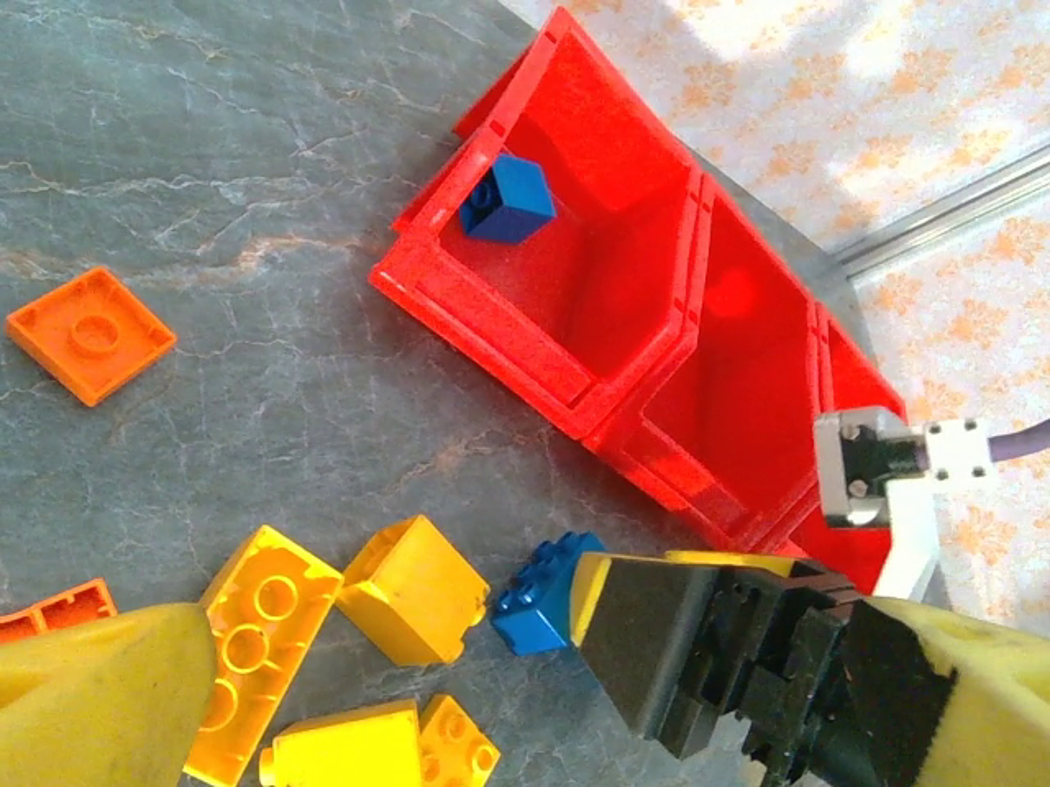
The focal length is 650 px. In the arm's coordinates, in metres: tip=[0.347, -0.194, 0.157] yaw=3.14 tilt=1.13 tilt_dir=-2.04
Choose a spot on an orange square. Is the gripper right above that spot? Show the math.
Orange square: at (89, 332)
Where the gripper would land: (197, 686)
Offset right in the picture ≈ -0.056 m
Offset up in the picture ≈ 0.096 m
Picture right, in the arm's axes = (cos(yaw), sin(yaw)) = (cos(3.14), sin(3.14)) = (-1.000, 0.002)
Picture up, in the arm's axes = (-sin(yaw), cos(yaw)) = (-0.002, -1.000)
Move = offset right · picture right + offset up · picture up = -0.056 · (-1.000, 0.002) + 0.096 · (-0.002, -1.000) = (0.056, -0.096) m
Goal = tip + move = (0.347, -0.194) + (0.056, -0.096) = (0.403, -0.290) m
Length of the move = √(0.056² + (-0.096)²) = 0.111 m
Lined up (within 0.02 m)? 0.111 ≥ 0.02, so no
